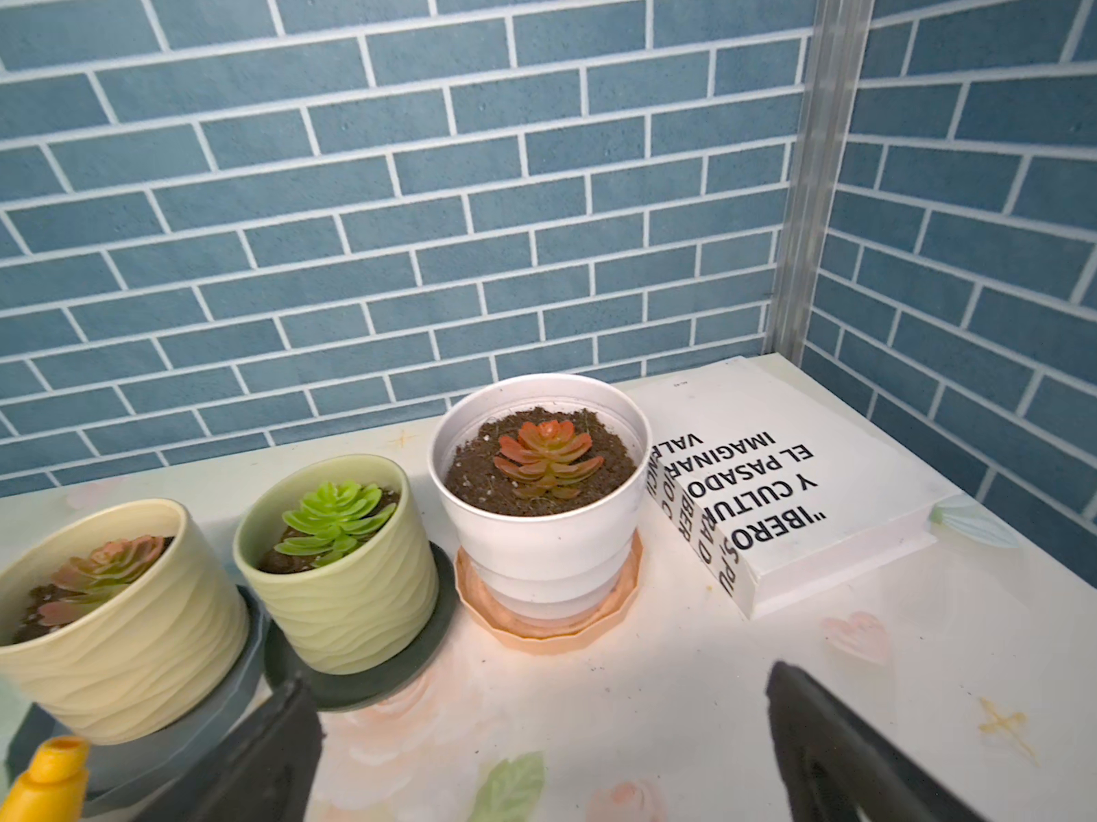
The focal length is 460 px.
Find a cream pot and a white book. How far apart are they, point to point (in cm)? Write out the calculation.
Cream pot: at (117, 654), depth ≈ 24.9 cm
White book: at (814, 490), depth ≈ 33.3 cm
Difference across the image ≈ 43.3 cm
Depth difference = 33.3 - 24.9 = 8.4 cm
Total distance = sqrt(difference across the image^2 + depth difference^2) = sqrt(43.3^2 + 8.4^2) = 44.1 cm
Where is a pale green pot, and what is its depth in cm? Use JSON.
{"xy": [345, 597], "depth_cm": 26.2}
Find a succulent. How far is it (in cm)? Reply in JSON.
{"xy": [542, 455], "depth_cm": 28.6}
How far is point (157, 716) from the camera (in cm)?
27.4
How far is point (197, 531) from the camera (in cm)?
29.4
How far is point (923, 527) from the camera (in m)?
0.320
